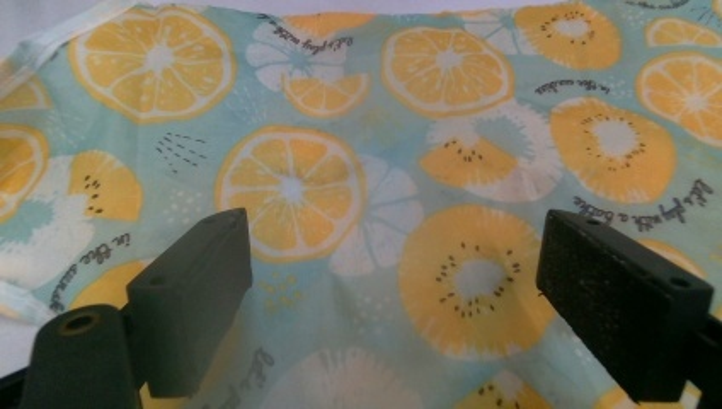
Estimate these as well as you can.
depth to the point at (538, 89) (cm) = 14.8
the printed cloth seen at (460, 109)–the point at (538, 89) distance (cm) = 3.5
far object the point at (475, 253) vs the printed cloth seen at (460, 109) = printed cloth seen at (460, 109)
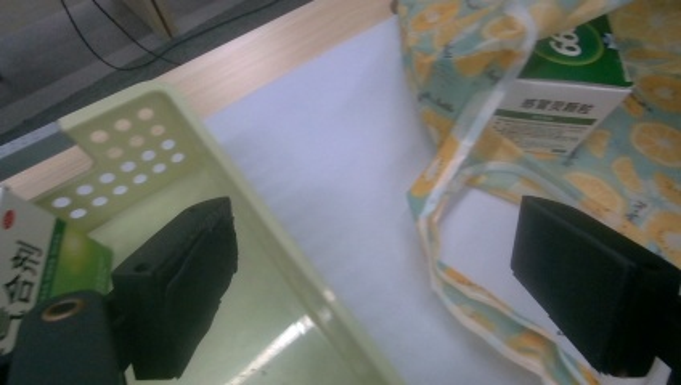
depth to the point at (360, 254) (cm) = 24.9
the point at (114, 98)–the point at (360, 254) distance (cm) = 18.7
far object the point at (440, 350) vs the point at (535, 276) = point at (440, 350)
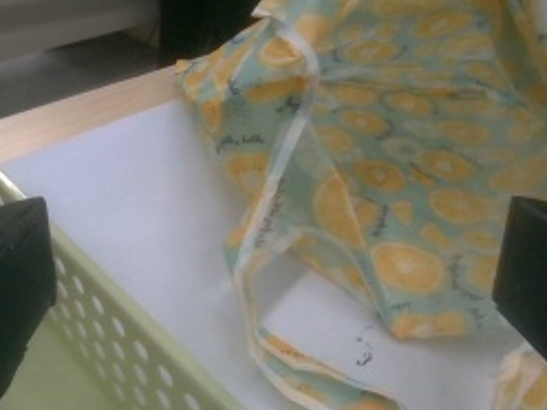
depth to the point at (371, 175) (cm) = 40.5
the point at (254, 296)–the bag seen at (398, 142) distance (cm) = 18.9
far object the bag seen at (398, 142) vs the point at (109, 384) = bag seen at (398, 142)
